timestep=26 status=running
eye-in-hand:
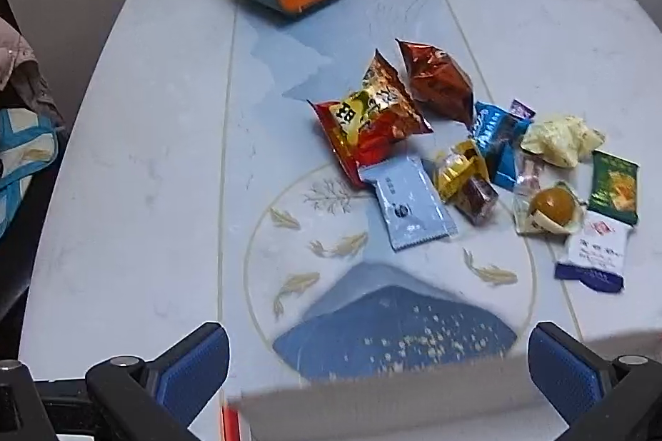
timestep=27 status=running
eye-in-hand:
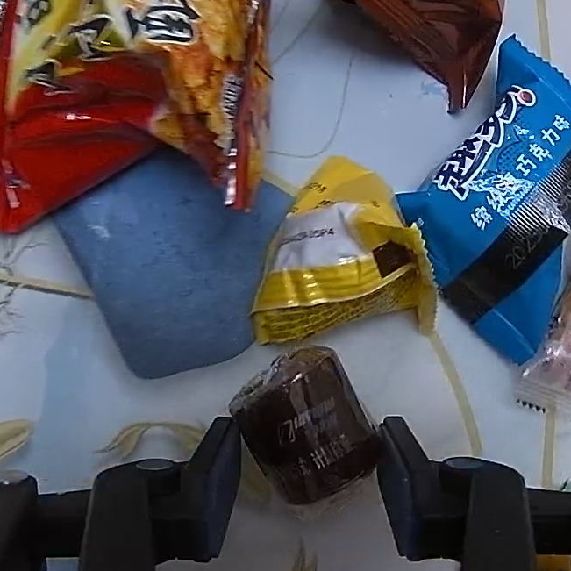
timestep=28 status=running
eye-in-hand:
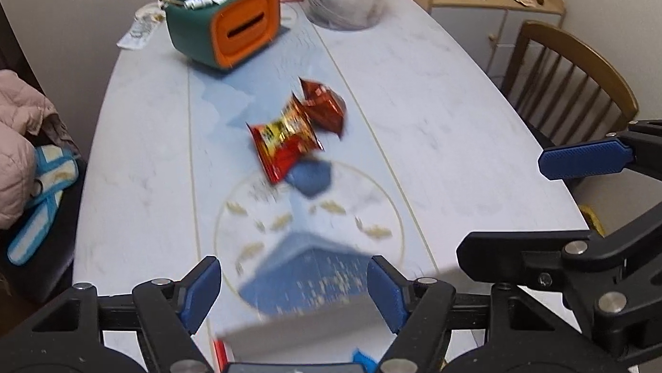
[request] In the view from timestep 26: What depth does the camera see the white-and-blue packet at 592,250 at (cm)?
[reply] 44.8 centimeters
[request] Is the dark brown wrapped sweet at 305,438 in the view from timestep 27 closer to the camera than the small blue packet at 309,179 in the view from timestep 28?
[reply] Yes
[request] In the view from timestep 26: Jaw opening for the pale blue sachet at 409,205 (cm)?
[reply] 5.4 centimeters
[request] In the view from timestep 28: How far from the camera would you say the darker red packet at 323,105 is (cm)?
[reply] 53.8 centimeters
